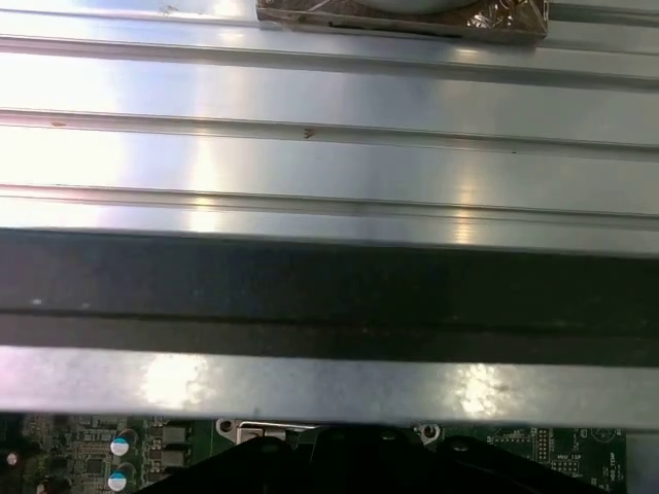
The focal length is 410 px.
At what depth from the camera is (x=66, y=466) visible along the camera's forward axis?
0.595ft

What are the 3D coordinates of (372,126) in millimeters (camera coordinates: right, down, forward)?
(25, -68, 222)

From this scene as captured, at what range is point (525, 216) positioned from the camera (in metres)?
0.228

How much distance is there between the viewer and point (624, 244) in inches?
9.04

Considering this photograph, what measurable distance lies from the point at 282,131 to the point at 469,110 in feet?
0.339

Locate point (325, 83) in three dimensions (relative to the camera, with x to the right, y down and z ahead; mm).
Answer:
(-1, -92, 223)

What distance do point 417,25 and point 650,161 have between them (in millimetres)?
150

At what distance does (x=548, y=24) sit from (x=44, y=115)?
274mm

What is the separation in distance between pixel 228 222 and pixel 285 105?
7.1cm

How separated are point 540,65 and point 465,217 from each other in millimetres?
96

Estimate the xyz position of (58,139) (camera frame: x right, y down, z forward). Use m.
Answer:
(-0.143, -0.060, 0.214)

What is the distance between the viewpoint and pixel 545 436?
19.2cm

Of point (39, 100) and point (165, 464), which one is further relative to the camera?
point (39, 100)

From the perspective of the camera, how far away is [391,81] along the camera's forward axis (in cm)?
22.4

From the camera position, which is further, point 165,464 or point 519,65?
point 519,65

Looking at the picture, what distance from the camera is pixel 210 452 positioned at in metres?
0.185

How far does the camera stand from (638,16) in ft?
0.755

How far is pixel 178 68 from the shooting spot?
0.719 feet

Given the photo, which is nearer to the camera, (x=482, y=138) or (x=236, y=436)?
(x=236, y=436)

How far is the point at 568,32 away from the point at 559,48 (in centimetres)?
1.1

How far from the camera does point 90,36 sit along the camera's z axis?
0.712 feet
